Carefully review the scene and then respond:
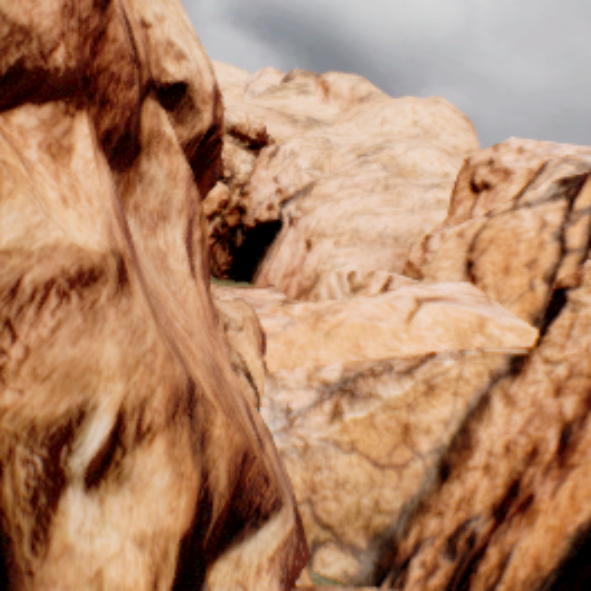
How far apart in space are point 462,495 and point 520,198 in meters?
15.3

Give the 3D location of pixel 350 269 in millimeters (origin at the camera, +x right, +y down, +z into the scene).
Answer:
(2259, -1342, 30730)

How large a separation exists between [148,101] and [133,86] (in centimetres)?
92

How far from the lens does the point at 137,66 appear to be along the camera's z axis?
6126mm

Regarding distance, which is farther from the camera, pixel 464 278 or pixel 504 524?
pixel 464 278

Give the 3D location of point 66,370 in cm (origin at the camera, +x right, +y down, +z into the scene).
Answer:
(-127, 37, 406)

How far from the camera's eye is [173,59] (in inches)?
316

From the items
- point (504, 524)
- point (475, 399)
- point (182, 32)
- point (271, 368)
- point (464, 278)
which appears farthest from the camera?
point (464, 278)

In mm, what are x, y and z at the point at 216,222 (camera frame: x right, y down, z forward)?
(-4655, -4470, 41356)

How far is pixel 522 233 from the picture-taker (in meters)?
26.0

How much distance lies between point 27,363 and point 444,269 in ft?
84.0

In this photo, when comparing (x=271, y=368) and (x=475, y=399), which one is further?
(x=271, y=368)

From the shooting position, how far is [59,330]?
398cm

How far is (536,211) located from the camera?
26.2 meters

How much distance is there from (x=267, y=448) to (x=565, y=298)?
12239 millimetres

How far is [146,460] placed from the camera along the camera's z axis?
475 cm

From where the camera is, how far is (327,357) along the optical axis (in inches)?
932

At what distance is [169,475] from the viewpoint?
500cm

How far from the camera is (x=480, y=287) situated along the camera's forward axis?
26.7 meters

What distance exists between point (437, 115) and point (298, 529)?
134 ft

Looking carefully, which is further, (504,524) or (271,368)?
(271,368)

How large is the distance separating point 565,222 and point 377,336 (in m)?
7.62

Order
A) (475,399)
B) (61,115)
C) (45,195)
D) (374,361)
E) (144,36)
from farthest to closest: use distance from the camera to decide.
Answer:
(374,361) → (475,399) → (144,36) → (61,115) → (45,195)
